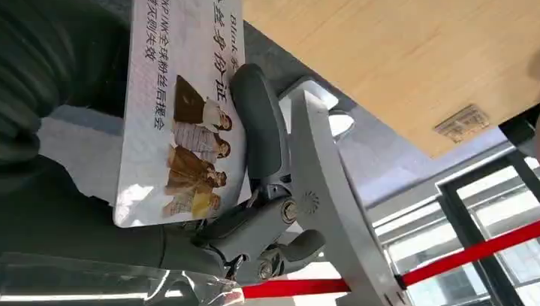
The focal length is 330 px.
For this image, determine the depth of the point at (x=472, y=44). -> 31.6 centimetres
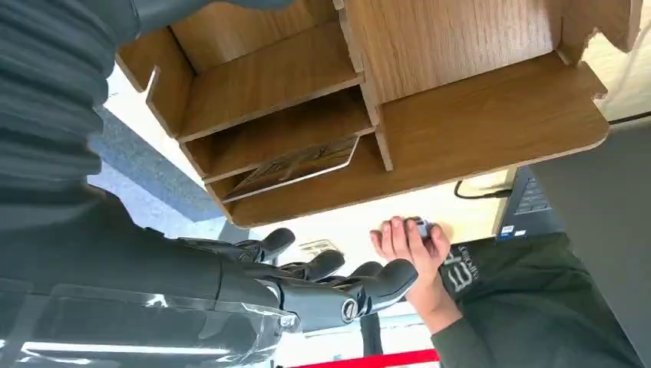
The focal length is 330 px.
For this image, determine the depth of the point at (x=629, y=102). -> 32.1 centimetres
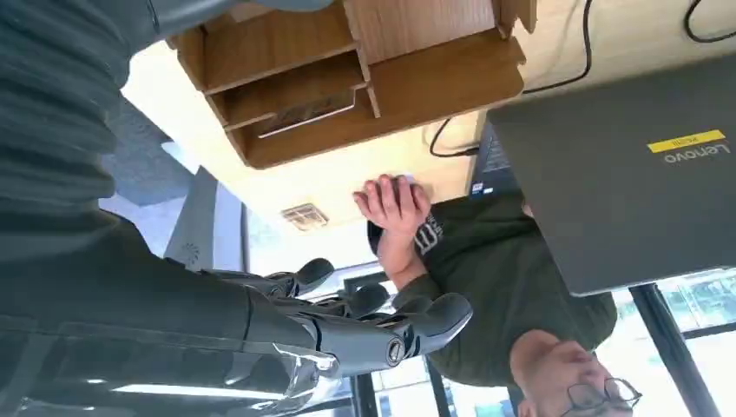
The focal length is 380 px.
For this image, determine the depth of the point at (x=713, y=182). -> 36.5 centimetres
